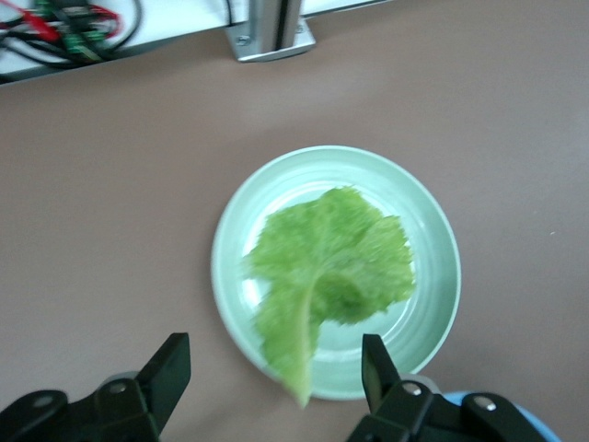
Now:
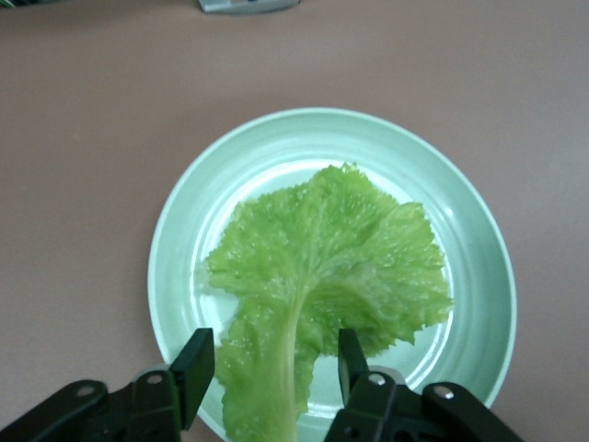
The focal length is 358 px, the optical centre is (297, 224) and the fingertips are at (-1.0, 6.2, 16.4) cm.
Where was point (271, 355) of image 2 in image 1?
[292, 319]
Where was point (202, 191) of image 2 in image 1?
[244, 207]
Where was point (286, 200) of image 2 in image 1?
[303, 212]
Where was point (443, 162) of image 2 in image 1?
[417, 186]
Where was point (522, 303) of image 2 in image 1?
[465, 292]
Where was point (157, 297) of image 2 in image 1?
[219, 281]
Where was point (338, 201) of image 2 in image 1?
[339, 214]
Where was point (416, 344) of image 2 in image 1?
[388, 314]
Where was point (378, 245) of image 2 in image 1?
[366, 246]
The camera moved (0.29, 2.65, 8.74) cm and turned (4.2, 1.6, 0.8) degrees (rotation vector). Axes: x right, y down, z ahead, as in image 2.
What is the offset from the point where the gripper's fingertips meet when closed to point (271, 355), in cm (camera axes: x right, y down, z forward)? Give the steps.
Same point in image 1: (292, 319)
Lens distortion: small, but the parallax is too slight for a reliable depth
Estimated depth ≈ 16.8 cm
Right of the camera = (x - centre x) * depth / focal length = (271 - 297) * 16.8 / 358 = -1.2 cm
Down from the camera = (y - centre y) * depth / focal length = (355 - 224) * 16.8 / 358 = 6.1 cm
Offset = (right, down, depth) - fingertips = (-1.2, 6.1, 16.8) - (-1.0, 6.2, 16.4) = (-0.2, -0.1, 0.4) cm
Is that point where the fingertips would close? yes
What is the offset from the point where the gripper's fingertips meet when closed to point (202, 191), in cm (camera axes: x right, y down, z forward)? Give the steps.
Same point in image 1: (244, 207)
Lens distortion: small
Corrected for the turn = (244, 207) rotated by (-4.2, -1.6, -0.8) degrees = (234, 234)
Parallax in y = 234 - 191 = 43 px
Pixels from centre = 234 - 224 = 10 px
Depth = (focal length * move down - pixels from centre * move ahead) / parallax = (358 * 2.65 - 10 * 8.74) / 43 = (948.7 - 87.4) / 43 = 861.3 / 43 = 20.0 cm
Right of the camera = (x - centre x) * depth / focal length = (202 - 297) * 20.0 / 358 = -5.3 cm
Down from the camera = (y - centre y) * depth / focal length = (191 - 224) * 20.0 / 358 = -1.8 cm
Offset = (right, down, depth) - fingertips = (-5.3, -1.8, 20.0) - (-1.0, 6.2, 16.4) = (-4.3, -8.0, 3.6) cm
Is that point where the fingertips would close? no
